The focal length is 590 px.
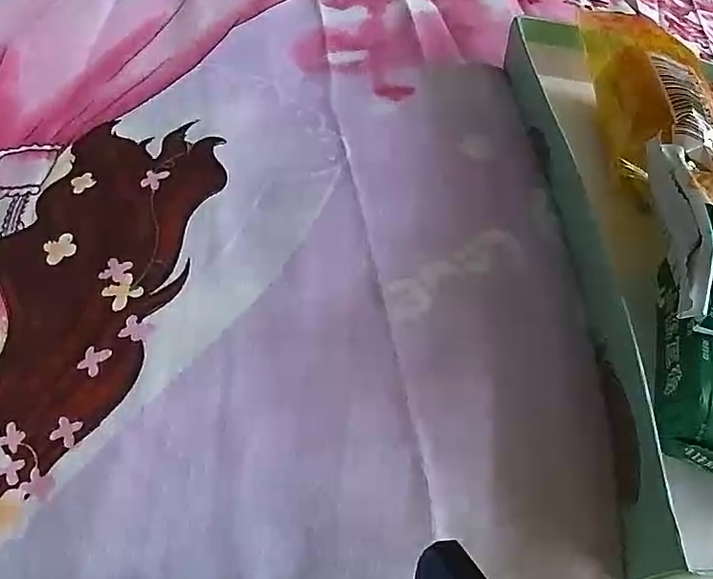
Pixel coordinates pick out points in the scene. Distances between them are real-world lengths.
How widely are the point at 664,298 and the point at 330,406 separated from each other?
0.128 metres

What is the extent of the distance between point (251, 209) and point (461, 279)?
7.7 centimetres

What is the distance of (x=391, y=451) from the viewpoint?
16.3 cm

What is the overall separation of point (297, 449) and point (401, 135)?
0.135 meters

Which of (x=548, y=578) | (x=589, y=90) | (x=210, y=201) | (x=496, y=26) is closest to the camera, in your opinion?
(x=548, y=578)

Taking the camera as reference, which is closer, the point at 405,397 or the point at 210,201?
the point at 405,397

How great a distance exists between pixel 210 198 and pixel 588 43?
0.189m

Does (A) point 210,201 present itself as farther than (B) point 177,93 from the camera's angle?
No

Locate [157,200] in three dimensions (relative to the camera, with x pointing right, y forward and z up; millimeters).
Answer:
(-71, 205, 34)

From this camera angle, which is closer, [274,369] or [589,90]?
[274,369]

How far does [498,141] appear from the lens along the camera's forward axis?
0.238 meters

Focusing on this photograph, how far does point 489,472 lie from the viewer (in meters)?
0.163

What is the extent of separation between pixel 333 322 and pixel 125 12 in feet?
0.721

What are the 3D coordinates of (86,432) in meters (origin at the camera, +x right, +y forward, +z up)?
(-0.079, 0.156, -0.041)

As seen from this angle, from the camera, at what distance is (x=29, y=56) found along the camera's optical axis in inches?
9.94

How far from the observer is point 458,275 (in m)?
0.199

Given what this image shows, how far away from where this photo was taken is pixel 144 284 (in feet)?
0.608

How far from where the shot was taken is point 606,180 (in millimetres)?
232

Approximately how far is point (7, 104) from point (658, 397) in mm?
292

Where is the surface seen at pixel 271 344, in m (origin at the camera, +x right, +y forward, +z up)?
(-0.026, 0.178, -0.017)

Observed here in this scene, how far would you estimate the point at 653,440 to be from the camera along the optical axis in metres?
0.141

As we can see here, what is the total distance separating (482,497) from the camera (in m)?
0.159

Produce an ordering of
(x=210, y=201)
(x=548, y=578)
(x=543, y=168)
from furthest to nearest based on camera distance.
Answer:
(x=543, y=168) → (x=210, y=201) → (x=548, y=578)
